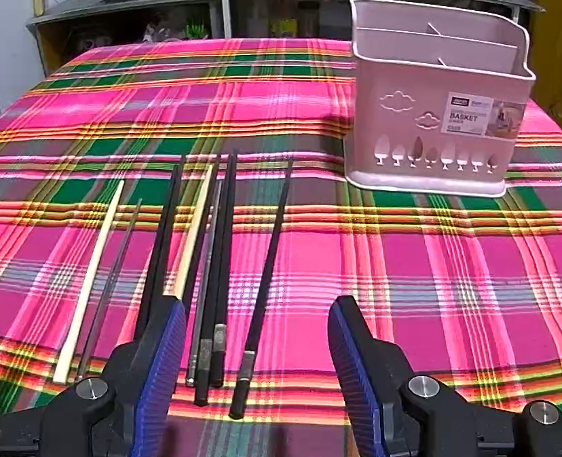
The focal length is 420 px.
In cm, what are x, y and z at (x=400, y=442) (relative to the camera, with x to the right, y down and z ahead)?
(2.3, 4.1, 7.0)

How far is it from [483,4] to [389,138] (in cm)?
144.0

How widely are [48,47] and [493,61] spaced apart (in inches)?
62.15

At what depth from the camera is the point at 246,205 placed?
0.327 meters

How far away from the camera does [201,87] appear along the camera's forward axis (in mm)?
511

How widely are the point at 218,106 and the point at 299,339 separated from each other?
0.313 meters

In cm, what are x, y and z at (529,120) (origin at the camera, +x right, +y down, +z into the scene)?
(31.1, -12.9, 44.2)

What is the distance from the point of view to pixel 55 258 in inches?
11.19

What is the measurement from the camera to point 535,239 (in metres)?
0.290

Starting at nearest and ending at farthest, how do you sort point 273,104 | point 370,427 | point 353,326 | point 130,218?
point 370,427 < point 353,326 < point 130,218 < point 273,104

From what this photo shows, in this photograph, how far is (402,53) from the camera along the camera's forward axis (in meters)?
0.310

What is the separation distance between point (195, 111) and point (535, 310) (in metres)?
0.391

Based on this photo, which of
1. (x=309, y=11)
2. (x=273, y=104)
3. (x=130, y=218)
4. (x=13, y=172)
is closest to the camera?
(x=130, y=218)

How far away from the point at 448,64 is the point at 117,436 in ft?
1.131

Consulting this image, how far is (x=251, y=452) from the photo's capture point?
18.4cm

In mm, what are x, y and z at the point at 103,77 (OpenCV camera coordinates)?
(-269, -230, 567)

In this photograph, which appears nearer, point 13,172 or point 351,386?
point 351,386

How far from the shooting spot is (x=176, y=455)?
18.1 cm

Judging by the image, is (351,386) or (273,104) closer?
(351,386)

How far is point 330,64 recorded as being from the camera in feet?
1.866

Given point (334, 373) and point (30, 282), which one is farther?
point (30, 282)

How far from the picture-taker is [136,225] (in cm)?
31.3

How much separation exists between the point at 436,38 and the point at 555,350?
249mm
